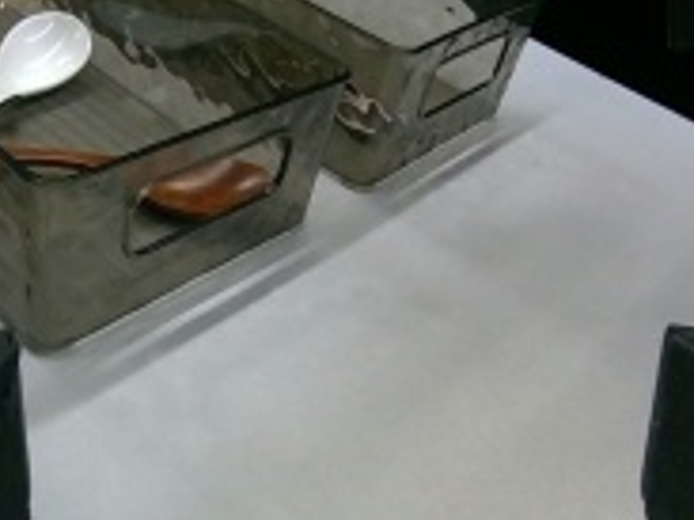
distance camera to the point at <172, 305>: 32.1 centimetres
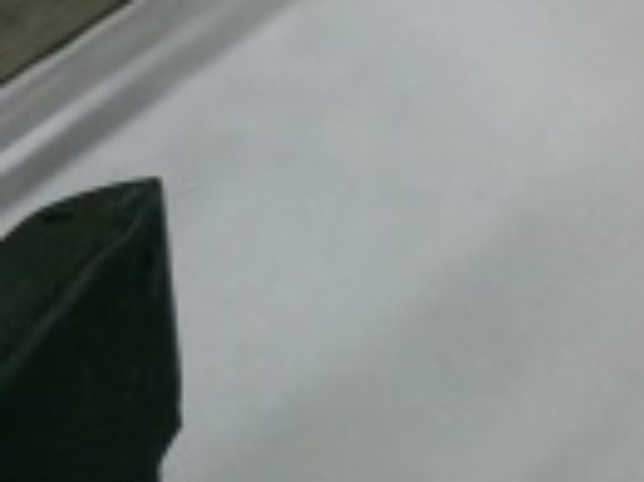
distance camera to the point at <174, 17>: 23.5 centimetres
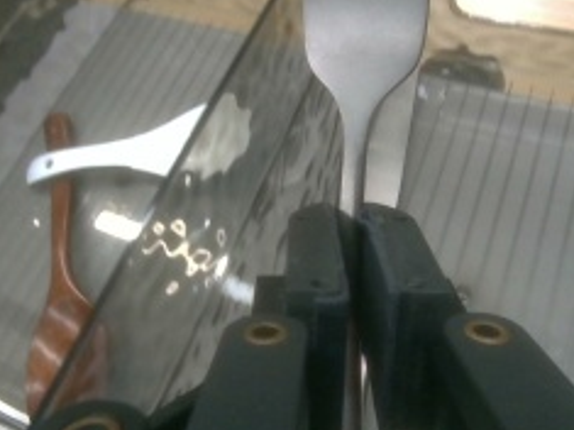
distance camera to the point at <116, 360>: 19.6 centimetres
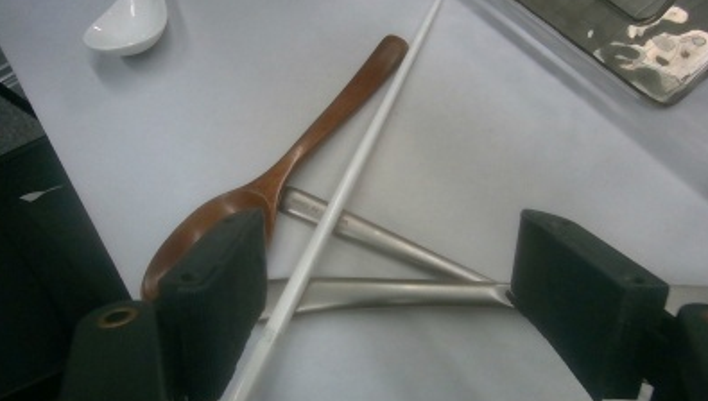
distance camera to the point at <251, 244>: 8.9 centimetres
